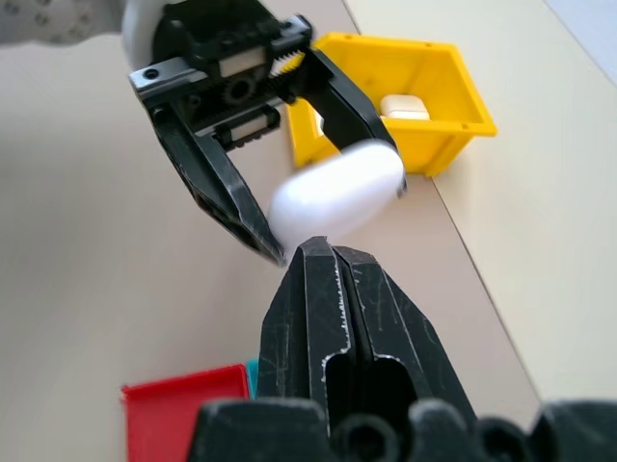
Hey, which is nearer the camera, point (367, 400) or point (369, 210)? point (367, 400)
In this picture, how far from the camera is the bin at (434, 86)? Measure in millimeters. No need to be exact. 406 mm
camera to point (242, 389) distance pls
Measure in millimeters. No need to be exact. 262 mm
Could you estimate how far point (449, 155) is from the camera? Measure in millimeters. No need to be exact. 362 mm
Compute the depth of point (223, 54) in camera coordinates. Measure in millimeters. No need to be exact. 135 mm
Between point (183, 36) and the bin at (434, 86), what's the distance? Measure in millimeters. No need to be exact. 337 mm
Depth of point (182, 417) from the viewer? Measure in millimeters. No need to be exact. 250 mm
how far away is point (449, 155) from point (367, 400)
Measure in millimeters. No need to be exact. 341 mm
